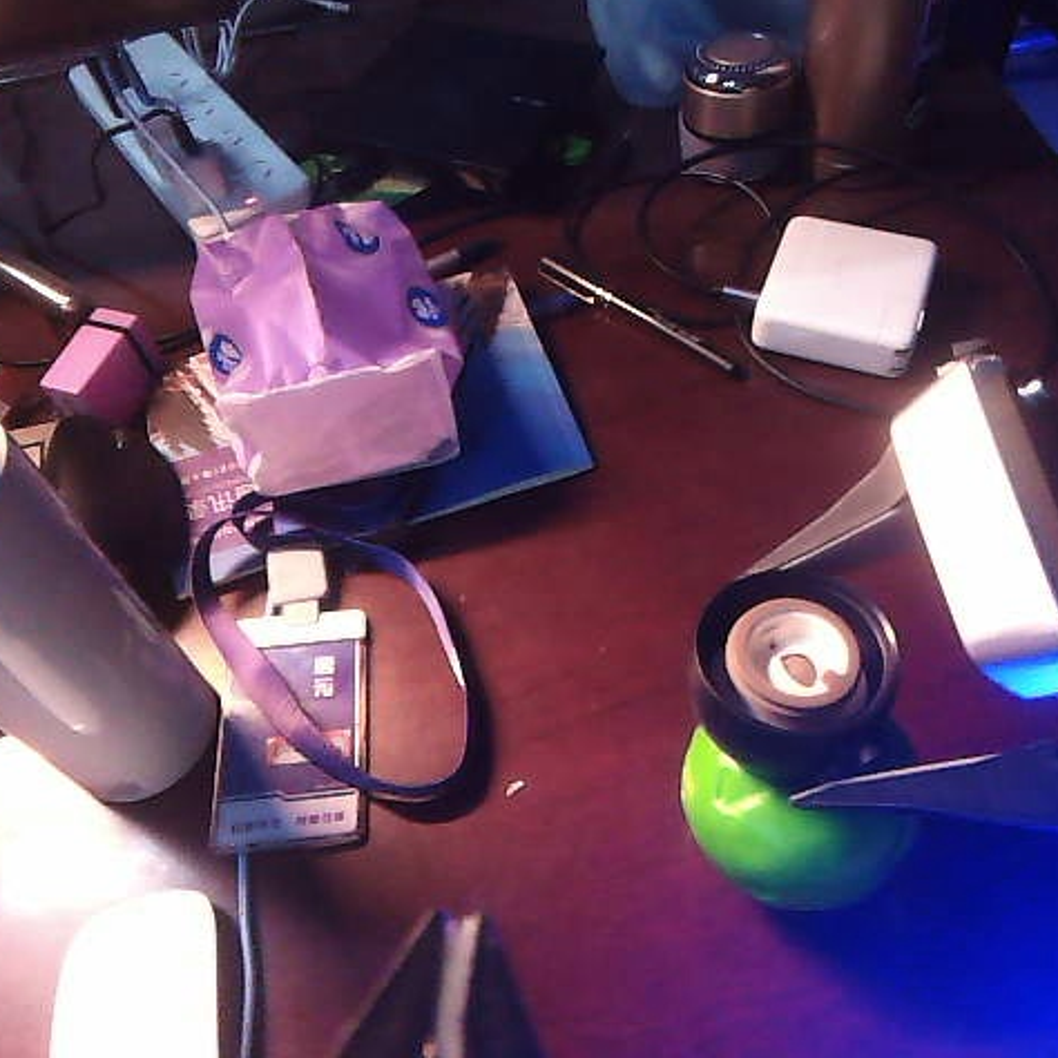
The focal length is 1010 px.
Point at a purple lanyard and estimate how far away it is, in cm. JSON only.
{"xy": [293, 737], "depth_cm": 42.1}
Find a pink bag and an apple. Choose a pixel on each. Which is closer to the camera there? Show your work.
Pink bag: at (326, 344), depth ≈ 43.4 cm
Apple: at (786, 847), depth ≈ 32.7 cm
Compare the depths: 32.7 < 43.4
Closer to the camera: apple
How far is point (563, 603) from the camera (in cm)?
46.0
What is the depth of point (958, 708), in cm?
41.6
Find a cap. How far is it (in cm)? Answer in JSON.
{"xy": [795, 655], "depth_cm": 32.0}
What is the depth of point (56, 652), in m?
0.34
